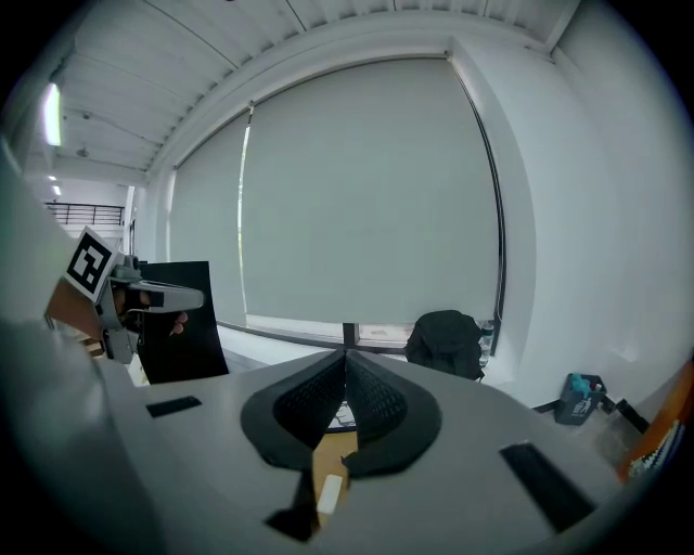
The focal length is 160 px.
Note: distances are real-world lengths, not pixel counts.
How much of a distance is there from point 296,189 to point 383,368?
3.615ft

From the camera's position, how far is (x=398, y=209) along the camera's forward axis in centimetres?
81.3

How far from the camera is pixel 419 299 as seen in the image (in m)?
0.838

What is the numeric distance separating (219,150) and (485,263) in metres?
2.383

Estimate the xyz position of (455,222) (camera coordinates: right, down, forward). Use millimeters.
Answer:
(561, -274, 748)

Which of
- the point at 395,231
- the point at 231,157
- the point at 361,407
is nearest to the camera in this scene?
the point at 361,407

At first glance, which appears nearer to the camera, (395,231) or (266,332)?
(395,231)

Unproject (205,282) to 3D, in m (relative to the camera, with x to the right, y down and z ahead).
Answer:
(-0.671, 0.033, 0.634)

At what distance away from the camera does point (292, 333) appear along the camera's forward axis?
120.2cm

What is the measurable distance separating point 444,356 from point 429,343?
0.300 feet

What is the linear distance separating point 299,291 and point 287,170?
2.622ft

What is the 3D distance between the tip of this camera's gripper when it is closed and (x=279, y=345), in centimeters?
120.5

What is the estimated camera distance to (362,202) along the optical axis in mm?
854

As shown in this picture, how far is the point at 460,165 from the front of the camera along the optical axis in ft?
2.287

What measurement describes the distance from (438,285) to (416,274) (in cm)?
13.2

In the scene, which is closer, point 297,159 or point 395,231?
point 395,231

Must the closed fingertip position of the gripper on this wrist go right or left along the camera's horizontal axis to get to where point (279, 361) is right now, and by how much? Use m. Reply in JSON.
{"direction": "left", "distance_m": 0.420}

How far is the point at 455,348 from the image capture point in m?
0.645

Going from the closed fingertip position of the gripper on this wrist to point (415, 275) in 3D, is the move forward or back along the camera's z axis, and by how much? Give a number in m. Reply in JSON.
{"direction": "forward", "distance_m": 0.723}

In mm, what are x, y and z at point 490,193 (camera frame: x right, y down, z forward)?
(776, -446, 676)

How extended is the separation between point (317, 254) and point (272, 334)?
766mm

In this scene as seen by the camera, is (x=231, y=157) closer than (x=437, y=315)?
No

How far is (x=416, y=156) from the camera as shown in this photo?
75.0 centimetres

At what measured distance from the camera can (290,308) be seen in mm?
1044

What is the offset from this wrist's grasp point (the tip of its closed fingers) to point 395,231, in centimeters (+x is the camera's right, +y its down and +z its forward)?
(25.4, -28.4, 72.4)

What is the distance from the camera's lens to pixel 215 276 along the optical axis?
1279 mm

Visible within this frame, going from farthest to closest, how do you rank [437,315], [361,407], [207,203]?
[207,203] → [437,315] → [361,407]
